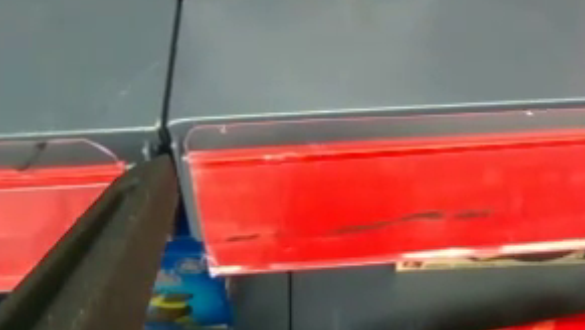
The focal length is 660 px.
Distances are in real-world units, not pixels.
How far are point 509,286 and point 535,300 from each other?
0.087ft

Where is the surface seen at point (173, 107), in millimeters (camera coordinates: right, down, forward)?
(-34, -17, 202)

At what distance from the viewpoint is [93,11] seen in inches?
9.18

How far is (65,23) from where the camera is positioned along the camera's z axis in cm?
23.1

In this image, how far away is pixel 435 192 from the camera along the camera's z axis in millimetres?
191

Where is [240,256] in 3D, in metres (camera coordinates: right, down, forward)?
(-0.015, 0.028, 0.204)

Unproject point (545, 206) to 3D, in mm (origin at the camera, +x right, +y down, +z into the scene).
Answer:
(78, 13, 193)

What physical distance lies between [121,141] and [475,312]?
17.57 inches

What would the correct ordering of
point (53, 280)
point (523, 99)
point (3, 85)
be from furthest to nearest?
point (3, 85) > point (523, 99) > point (53, 280)

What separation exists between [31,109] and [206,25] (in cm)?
5.9

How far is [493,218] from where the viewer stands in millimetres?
196

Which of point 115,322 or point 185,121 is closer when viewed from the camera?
point 115,322

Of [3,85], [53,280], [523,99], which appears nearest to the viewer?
[53,280]

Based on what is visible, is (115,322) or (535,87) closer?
(115,322)

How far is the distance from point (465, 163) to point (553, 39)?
5.5 cm

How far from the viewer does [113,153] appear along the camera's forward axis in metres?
0.198

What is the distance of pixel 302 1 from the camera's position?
0.226m

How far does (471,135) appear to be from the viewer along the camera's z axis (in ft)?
0.613

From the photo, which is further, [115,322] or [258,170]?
[258,170]

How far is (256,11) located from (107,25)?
49mm

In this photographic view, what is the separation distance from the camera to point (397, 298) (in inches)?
23.00

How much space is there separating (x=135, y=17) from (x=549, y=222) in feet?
0.496

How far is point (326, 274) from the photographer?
1.981 feet
